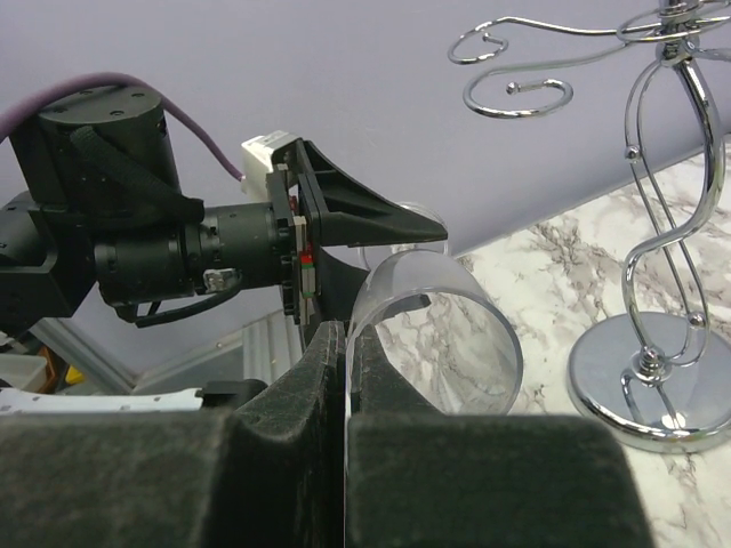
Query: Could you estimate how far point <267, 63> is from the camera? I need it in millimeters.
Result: About 504 millimeters
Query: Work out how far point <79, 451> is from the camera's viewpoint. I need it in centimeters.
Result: About 3.2 centimeters
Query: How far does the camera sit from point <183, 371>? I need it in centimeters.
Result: About 67.4 centimeters
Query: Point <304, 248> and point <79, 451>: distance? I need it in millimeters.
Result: About 224 millimeters
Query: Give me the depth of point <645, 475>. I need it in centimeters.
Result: About 36.4 centimeters
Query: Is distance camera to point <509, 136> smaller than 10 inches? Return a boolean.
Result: False
